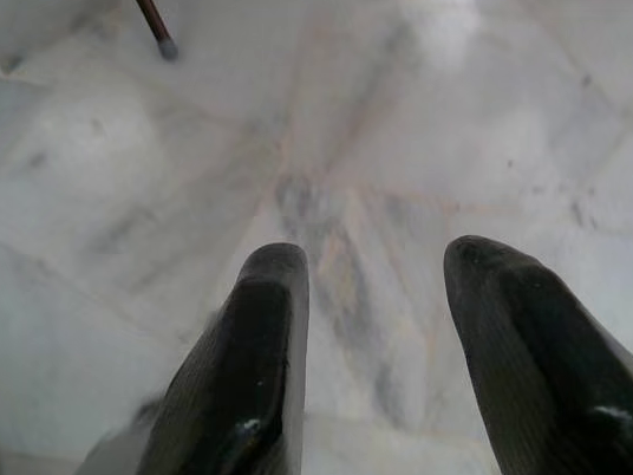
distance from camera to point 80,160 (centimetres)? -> 76.8 cm
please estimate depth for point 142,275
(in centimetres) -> 70.3 cm
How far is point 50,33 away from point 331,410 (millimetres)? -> 802 mm
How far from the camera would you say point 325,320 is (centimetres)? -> 68.4 cm
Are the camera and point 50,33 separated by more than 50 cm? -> yep
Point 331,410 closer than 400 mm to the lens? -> nope
